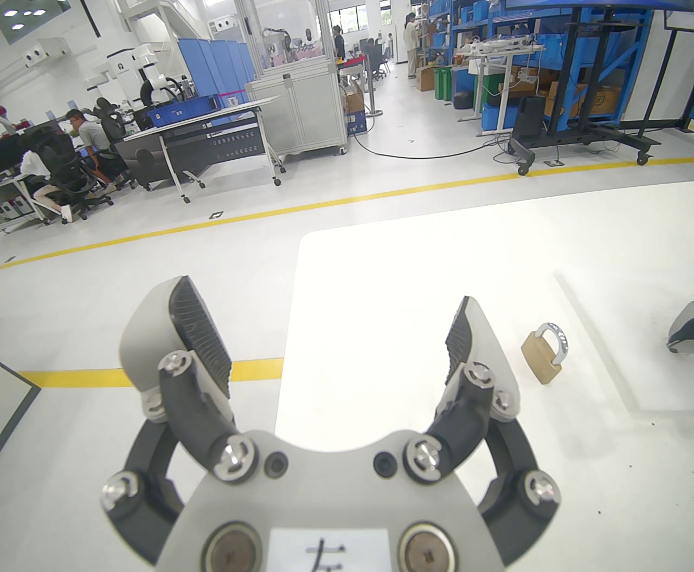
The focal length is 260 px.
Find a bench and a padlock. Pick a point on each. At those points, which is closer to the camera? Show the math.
Bench: pixel (407, 271), depth ≈ 40.3 cm
Padlock: pixel (544, 356), depth ≈ 24.8 cm
Compare the depths: 24.8 < 40.3
Closer to the camera: padlock
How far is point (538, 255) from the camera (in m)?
0.382
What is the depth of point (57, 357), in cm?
142.2
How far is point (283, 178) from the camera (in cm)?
272.0
